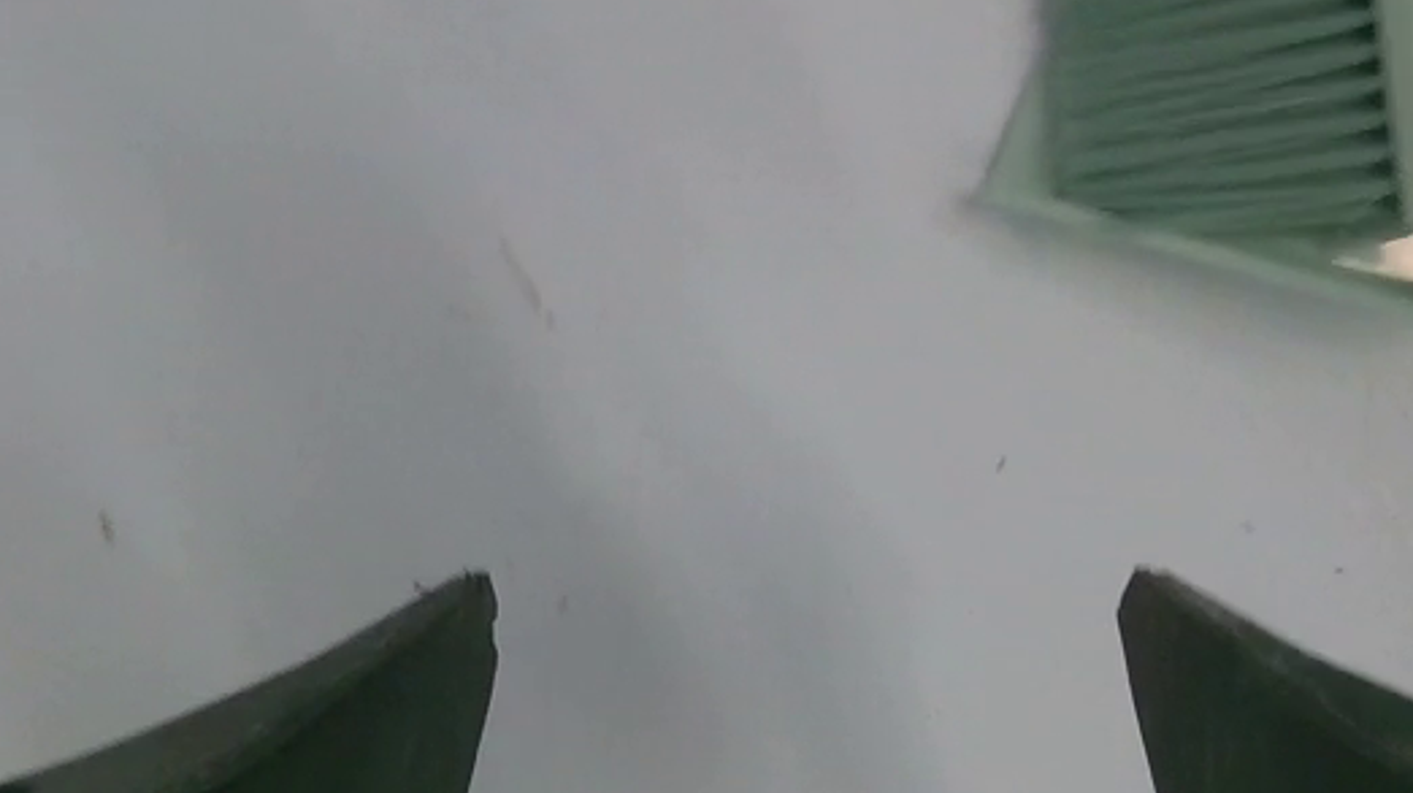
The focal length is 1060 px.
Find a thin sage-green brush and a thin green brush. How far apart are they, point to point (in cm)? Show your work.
Thin sage-green brush: at (1219, 109), depth ≈ 22.9 cm
Thin green brush: at (1333, 23), depth ≈ 21.3 cm
Gap in the image plane ≈ 2.2 cm
Depth gap = 22.9 - 21.3 = 1.6 cm
Total distance = √(gap in the image plane² + depth gap²) = √(2.2² + 1.6²) = 2.7 cm
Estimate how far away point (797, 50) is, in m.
0.248
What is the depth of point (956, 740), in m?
0.250
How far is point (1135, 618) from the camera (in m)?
0.135
